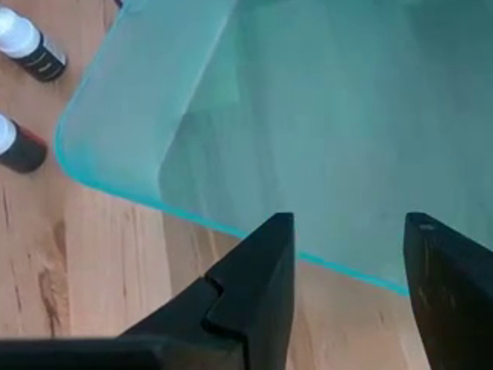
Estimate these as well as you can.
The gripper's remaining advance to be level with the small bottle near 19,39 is 5.0 inches.
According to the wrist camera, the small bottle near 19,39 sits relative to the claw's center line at 0.9 inches up.
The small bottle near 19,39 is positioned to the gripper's left.
